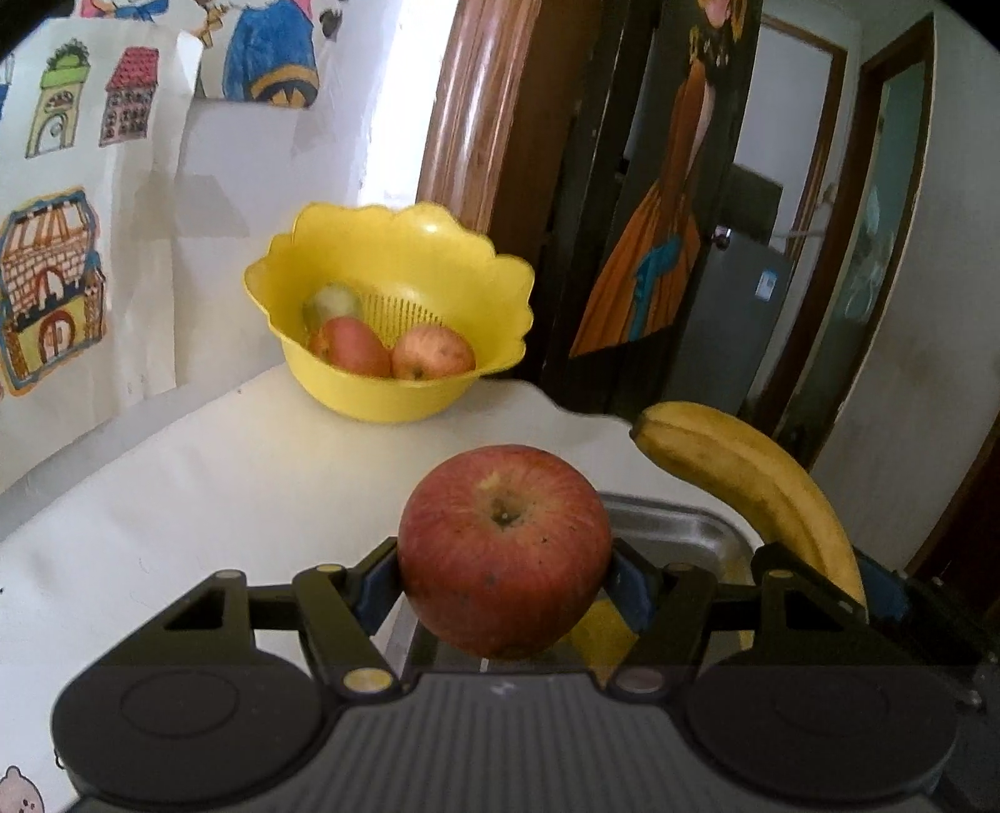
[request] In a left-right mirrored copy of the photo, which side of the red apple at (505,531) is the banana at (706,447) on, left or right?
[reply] left
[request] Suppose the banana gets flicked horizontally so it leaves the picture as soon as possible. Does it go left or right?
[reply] right
